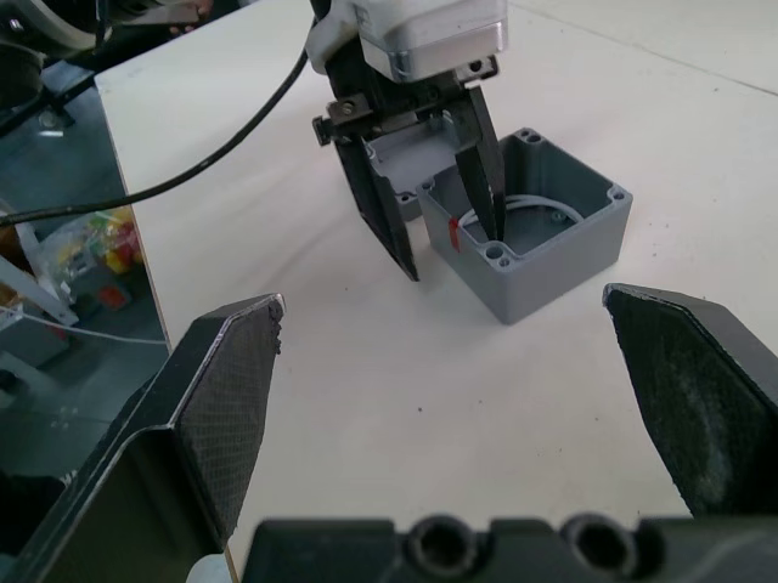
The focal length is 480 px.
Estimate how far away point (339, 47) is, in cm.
19.4
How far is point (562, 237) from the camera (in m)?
0.202
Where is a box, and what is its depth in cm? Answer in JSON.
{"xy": [531, 221], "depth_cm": 25.5}
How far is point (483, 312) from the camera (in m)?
0.233
